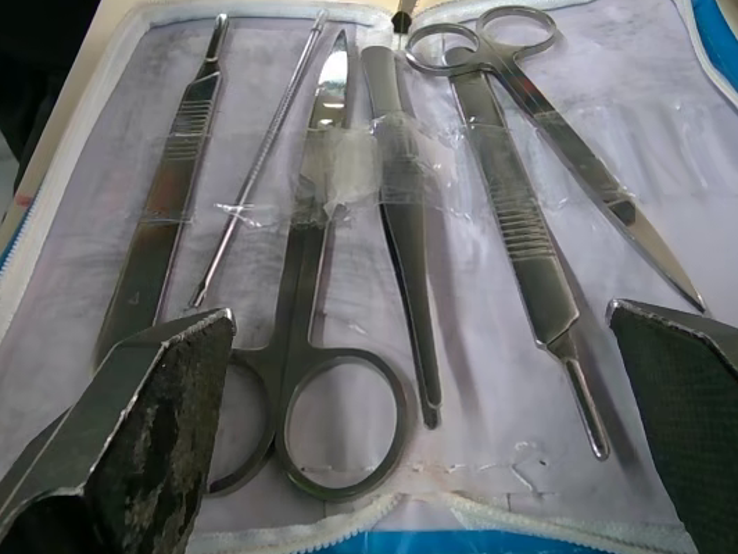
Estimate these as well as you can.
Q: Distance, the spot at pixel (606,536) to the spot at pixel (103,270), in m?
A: 0.110 m
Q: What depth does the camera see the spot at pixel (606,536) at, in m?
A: 0.080 m
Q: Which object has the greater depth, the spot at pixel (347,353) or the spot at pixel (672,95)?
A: The spot at pixel (672,95)
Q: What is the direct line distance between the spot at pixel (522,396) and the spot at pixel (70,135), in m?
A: 0.136 m
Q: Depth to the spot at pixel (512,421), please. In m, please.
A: 0.094 m
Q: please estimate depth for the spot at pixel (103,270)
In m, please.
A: 0.119 m
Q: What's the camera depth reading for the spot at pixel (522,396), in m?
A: 0.096 m
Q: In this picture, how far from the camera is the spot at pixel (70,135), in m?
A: 0.149 m
